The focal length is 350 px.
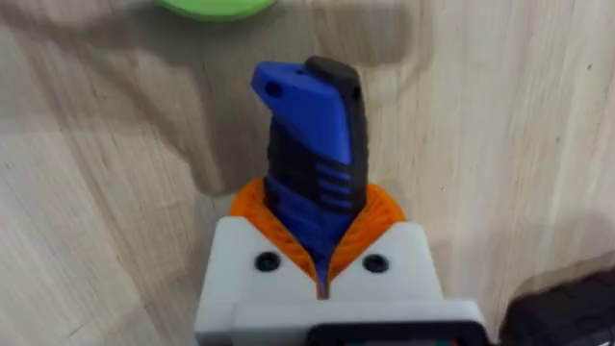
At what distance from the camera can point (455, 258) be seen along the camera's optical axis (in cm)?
29.5

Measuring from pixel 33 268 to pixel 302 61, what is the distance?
0.637 ft

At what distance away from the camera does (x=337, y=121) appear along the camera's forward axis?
0.486ft

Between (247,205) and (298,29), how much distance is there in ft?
0.320

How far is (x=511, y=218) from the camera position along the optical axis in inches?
11.51

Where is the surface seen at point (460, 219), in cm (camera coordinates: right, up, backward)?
(12.1, -3.7, -27.7)

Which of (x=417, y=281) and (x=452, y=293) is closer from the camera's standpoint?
(x=417, y=281)

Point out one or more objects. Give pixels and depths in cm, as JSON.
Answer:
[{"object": "blue screwdriver", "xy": [313, 144], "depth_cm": 14.9}]

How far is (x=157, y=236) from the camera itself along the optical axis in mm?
216

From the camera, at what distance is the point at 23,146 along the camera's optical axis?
0.582ft

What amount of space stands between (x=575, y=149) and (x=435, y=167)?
5.01 inches

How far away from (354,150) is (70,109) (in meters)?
0.142

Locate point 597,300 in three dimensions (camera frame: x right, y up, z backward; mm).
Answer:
(267, -118, -323)

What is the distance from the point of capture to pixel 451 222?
276mm

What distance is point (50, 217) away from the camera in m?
0.195

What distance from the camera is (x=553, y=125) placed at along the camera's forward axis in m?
0.262

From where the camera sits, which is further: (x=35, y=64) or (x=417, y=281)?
(x=35, y=64)

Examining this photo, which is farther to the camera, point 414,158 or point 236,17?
point 414,158
